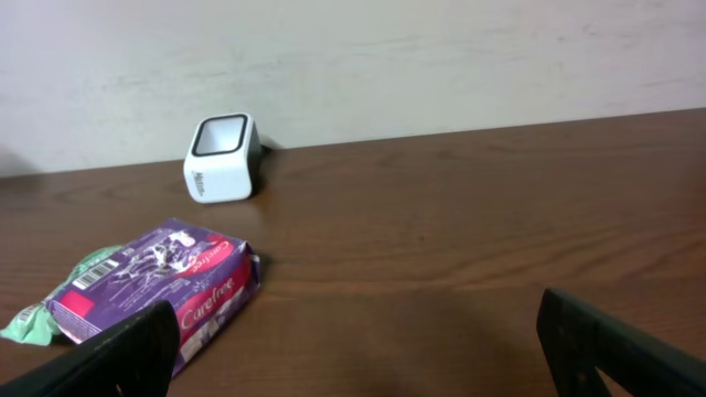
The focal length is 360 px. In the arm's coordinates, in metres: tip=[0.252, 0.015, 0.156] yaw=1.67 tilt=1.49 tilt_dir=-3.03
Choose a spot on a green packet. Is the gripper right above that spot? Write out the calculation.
Green packet: at (30, 329)
Where the gripper would land: below the image
Gap right in the image ≈ -0.296 m
Gap up in the image ≈ 0.141 m
Image right, in the arm's axes = (cos(yaw), sin(yaw)) = (cos(1.67), sin(1.67)) = (-0.099, 0.995)
Image up, in the arm's axes = (-sin(yaw), cos(yaw)) = (-0.995, -0.099)
Move = gap right * image right + gap up * image up = -0.296 * (-0.099, 0.995) + 0.141 * (-0.995, -0.099) = (-0.111, -0.308) m
Target = tip + move = (0.252, 0.015) + (-0.111, -0.308) = (0.141, -0.293) m
Length of the move = sqrt((-0.111)^2 + (-0.308)^2) = 0.327 m
Lined up (within 0.02 m)? 0.327 >= 0.02, so no
